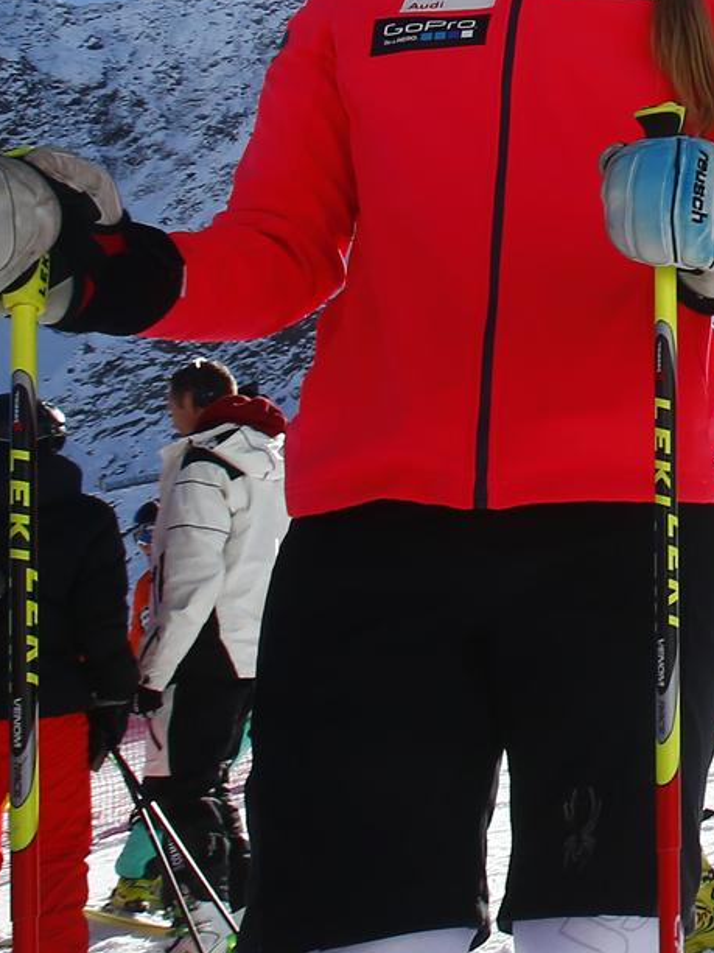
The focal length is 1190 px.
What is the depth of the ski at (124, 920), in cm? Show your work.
Endpoints: (85, 914), (173, 931)
True span: about 38.0 cm
Span in pixels = sqrt((173 - 85)^2 + (931 - 914)^2) = 90 px
Depth = focal length * true span / span in pixels = 1190 * 38.0 / 90 = 502.4 cm
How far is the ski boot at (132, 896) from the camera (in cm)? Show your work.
Endpoints: (102, 906), (163, 903)
True span: about 26.8 cm
Span in pixels = sqrt((163 - 102)^2 + (906 - 903)^2) = 61 px
Depth = focal length * true span / span in pixels = 1190 * 26.8 / 61 = 522.8 cm
